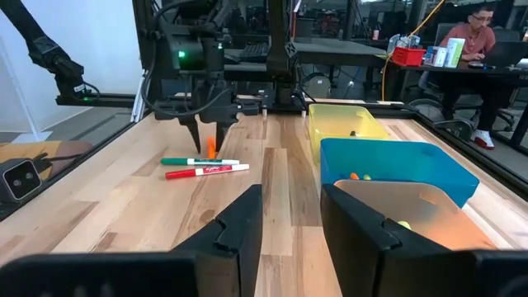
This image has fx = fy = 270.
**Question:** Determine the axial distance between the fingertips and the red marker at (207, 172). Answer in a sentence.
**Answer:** Only counting the approach direction, the red marker at (207, 172) is forward of the fingertip plane by 307mm.

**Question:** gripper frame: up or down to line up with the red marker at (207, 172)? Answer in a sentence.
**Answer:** For pointing at the red marker at (207, 172), the required vertical shift in the gripper's own frame is down.

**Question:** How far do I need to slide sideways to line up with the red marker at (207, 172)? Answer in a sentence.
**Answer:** For the fingers to line up with the red marker at (207, 172), the hand should shift 116mm to the left.

